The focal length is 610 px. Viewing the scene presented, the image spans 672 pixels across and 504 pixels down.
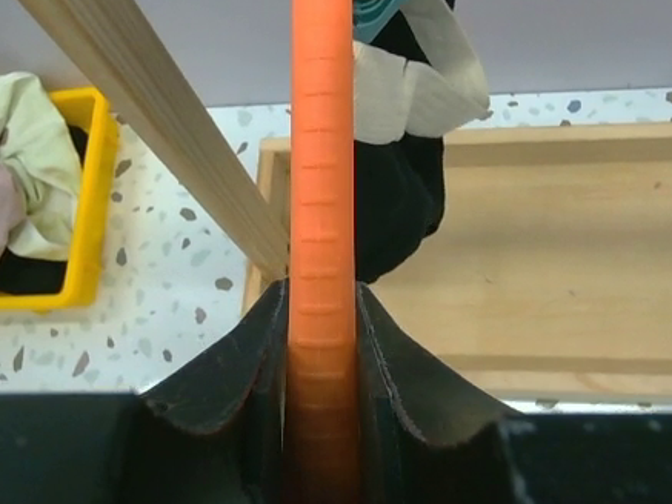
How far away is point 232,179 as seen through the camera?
0.426m

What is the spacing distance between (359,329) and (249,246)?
0.377m

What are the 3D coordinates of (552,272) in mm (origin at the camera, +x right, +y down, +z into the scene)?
(199, 19, 559)

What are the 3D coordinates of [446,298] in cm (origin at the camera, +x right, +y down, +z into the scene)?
(10.3, 4.3, 56.8)

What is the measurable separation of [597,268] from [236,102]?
1.370 feet

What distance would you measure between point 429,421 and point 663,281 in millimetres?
544

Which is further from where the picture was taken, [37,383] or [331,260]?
[37,383]

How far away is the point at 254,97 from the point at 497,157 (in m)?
0.275

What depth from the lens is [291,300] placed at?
114 millimetres

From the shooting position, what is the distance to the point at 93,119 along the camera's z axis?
2.211 feet

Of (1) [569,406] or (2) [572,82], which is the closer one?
(1) [569,406]

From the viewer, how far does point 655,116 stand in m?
0.594

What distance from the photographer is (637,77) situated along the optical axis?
0.592 meters

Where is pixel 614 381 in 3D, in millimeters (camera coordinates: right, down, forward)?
(217, 101, 478)

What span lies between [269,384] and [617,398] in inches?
18.59

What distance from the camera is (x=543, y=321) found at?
1.794 ft

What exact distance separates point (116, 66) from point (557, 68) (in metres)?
0.458

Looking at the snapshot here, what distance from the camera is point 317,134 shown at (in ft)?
0.381

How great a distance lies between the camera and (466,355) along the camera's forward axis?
1.800ft

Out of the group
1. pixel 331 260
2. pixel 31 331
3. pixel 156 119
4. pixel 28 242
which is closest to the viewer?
pixel 331 260

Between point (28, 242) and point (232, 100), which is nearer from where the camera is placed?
point (28, 242)

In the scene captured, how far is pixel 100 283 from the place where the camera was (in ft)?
2.107

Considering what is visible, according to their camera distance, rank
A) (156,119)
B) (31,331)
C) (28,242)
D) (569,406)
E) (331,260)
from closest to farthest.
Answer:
(331,260) < (156,119) < (569,406) < (28,242) < (31,331)
